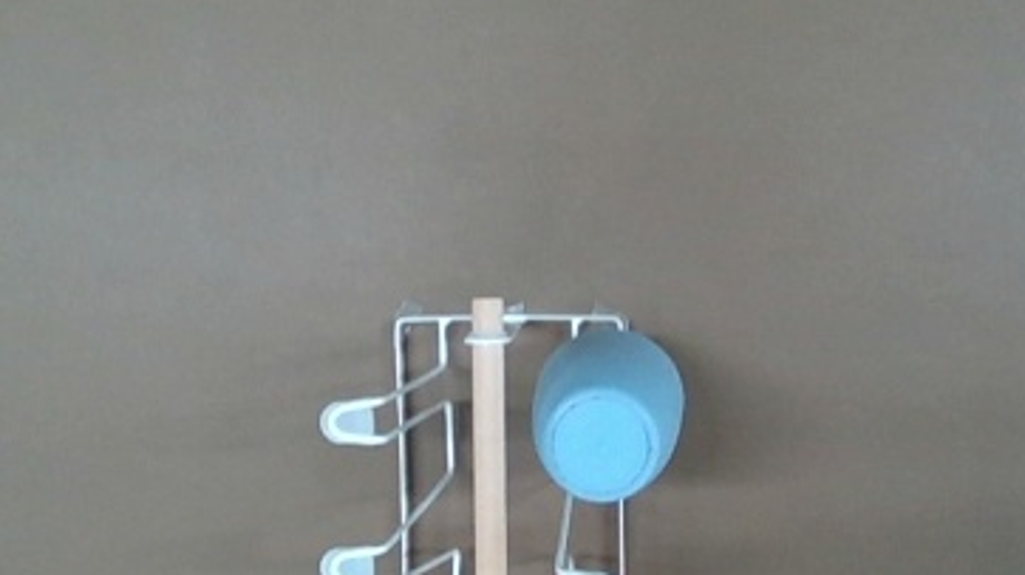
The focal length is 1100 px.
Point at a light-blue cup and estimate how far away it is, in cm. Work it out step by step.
Pixel: (610, 386)
Opposite edges: (536, 401), (678, 429)
Size in the image = √((678 − 536)² + (429 − 401)²) = 145 px
Actual size ≈ 6.6 cm
Depth = focal length × actual size ÷ size in the image = 1100 × 6.6 ÷ 145 = 50.1 cm
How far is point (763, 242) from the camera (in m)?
0.640
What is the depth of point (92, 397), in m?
0.654
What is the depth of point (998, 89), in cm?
63.2
